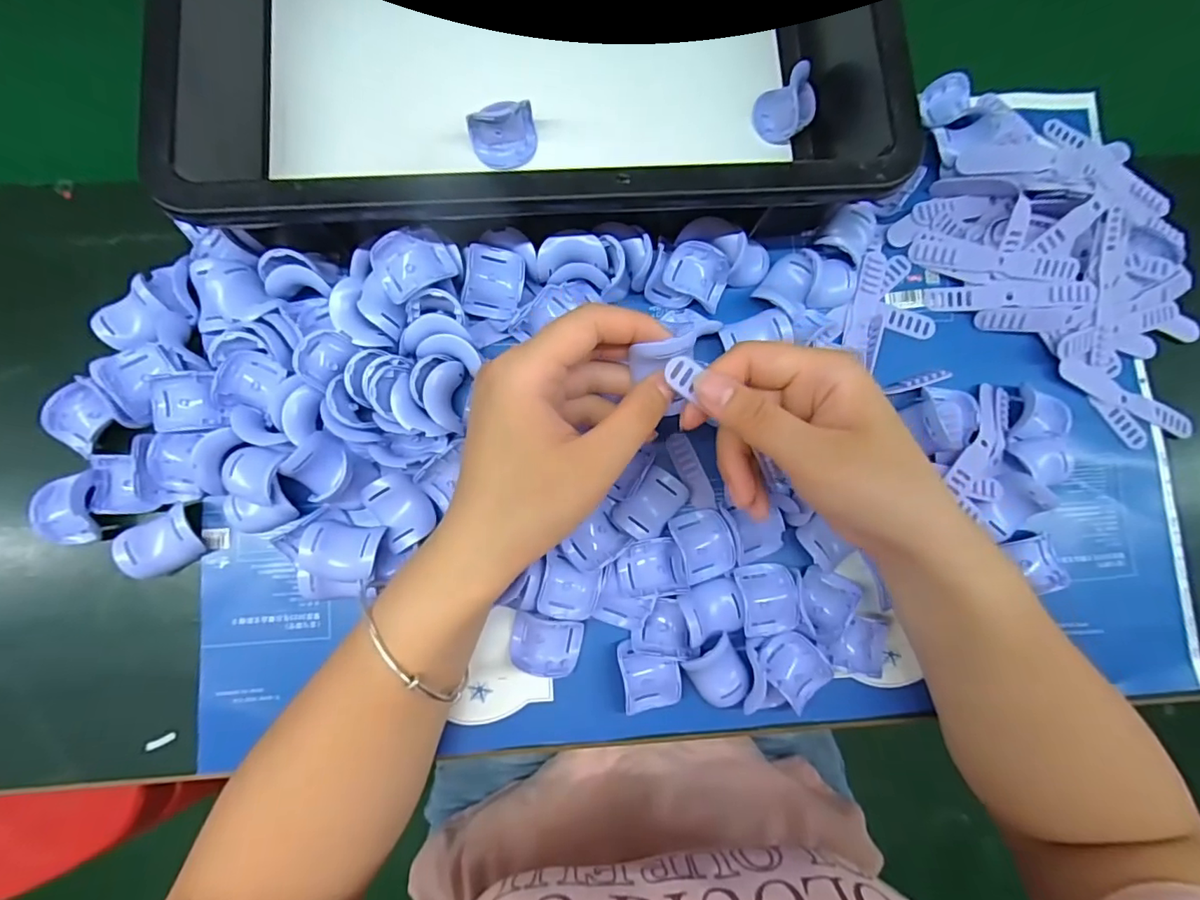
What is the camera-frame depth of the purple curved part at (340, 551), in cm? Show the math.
Opposite edges: (297, 549), (377, 549)
Actual size across the view ≈ 4.1 cm
Apparent size = 377 − 297 = 80 px
Focal length ≈ 550 px
Distance = focal length × actual size / apparent size = 550 × 4.1 / 80 = 28.2 cm
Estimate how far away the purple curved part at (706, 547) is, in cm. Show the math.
Opposite edges: (693, 509), (717, 577)
Actual size across the view ≈ 3.9 cm
Apparent size = √((717 − 693)² + (577 − 509)²) = 72 px
Distance = focal length × actual size / apparent size = 550 × 3.9 / 72 = 29.8 cm
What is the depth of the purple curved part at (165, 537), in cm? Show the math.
Opposite edges: (117, 568), (195, 530)
Actual size across the view ≈ 4.5 cm
Apparent size = √((195 − 117)² + (568 − 530)²) = 87 px
Distance = focal length × actual size / apparent size = 550 × 4.5 / 87 = 28.4 cm
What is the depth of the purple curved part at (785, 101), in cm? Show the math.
Opposite edges: (808, 61), (766, 143)
Actual size across the view ≈ 5.4 cm
Apparent size = √((808 − 766)² + (143 − 61)²) = 92 px
Distance = focal length × actual size / apparent size = 550 × 5.4 / 92 = 32.3 cm
